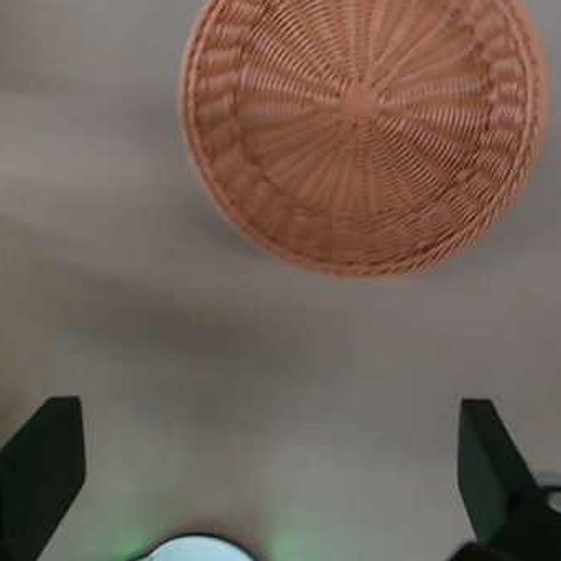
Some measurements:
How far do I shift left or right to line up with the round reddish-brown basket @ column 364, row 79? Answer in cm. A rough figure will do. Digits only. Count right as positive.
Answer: 5
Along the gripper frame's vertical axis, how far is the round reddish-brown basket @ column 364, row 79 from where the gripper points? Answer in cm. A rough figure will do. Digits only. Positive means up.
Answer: 9
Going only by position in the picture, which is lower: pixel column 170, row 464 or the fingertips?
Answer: pixel column 170, row 464
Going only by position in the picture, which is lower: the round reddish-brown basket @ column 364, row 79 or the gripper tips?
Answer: the gripper tips
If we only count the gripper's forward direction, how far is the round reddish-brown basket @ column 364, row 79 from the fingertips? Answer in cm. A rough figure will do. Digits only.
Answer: 40
